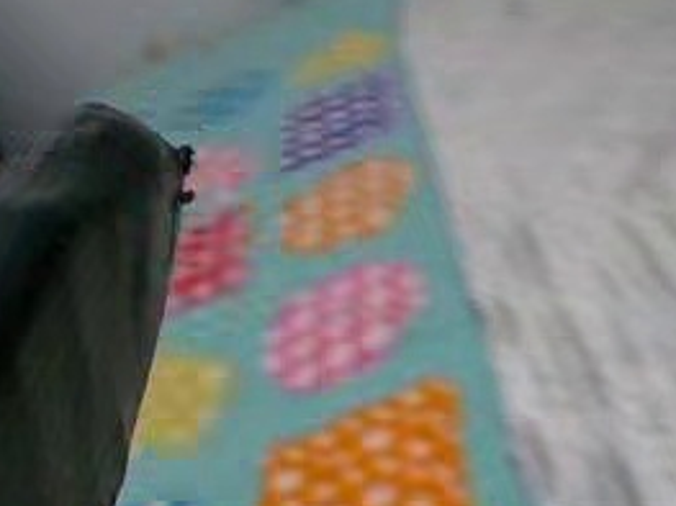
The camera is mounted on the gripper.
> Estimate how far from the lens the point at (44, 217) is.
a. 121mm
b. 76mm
b
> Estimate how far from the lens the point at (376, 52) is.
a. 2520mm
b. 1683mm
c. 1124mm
c
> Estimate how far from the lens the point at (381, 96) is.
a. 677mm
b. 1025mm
b
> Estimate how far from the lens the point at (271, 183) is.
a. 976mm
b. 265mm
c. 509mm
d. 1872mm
a
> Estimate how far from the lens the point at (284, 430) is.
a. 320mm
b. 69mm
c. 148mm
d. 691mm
d
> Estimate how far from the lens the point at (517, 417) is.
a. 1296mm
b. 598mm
b
